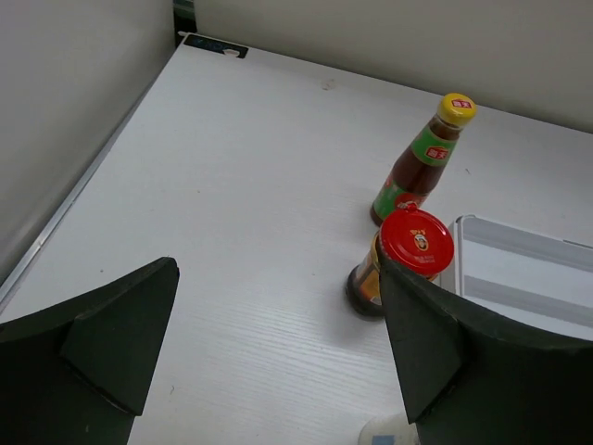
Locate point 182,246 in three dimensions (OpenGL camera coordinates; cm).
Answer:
(-12.6, -2.4, -43.0)

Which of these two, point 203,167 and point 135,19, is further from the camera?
point 135,19

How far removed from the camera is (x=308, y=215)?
0.475 m

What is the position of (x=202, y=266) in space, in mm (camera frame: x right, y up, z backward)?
(-100, -47, -420)

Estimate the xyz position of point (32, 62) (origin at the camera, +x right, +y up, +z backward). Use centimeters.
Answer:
(-27.4, 17.4, -38.4)

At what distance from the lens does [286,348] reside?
38.4cm

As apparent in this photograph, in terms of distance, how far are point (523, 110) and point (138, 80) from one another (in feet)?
2.230

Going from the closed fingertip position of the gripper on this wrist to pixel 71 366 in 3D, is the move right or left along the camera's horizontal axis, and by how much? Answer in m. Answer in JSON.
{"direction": "left", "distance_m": 0.044}

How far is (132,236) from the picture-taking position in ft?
1.405

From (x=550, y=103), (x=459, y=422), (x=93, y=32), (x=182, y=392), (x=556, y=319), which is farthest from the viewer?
(x=550, y=103)

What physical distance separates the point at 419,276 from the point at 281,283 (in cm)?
31.0

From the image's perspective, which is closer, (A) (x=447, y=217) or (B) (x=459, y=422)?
(B) (x=459, y=422)

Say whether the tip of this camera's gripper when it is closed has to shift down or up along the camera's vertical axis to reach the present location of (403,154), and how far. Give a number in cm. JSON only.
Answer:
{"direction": "up", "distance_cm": 9.5}

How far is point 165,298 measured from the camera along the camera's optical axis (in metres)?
0.139

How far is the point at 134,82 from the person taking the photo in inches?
22.93

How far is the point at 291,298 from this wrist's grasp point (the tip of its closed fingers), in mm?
272

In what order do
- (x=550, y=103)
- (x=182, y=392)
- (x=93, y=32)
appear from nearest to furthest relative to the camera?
(x=182, y=392) → (x=93, y=32) → (x=550, y=103)

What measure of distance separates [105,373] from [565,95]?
78.5 cm

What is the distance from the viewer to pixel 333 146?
1.791 feet

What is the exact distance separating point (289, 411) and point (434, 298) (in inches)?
11.96

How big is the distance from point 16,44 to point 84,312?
404 millimetres

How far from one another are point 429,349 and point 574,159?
27.08 inches

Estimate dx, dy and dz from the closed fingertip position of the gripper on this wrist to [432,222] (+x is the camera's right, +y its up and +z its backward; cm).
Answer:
(13.3, 2.0, -17.5)

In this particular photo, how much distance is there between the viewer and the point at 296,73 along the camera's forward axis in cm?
62.6

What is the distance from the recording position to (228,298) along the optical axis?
1.326 feet

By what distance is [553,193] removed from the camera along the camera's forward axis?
1.820 ft

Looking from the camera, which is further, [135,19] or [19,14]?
[135,19]
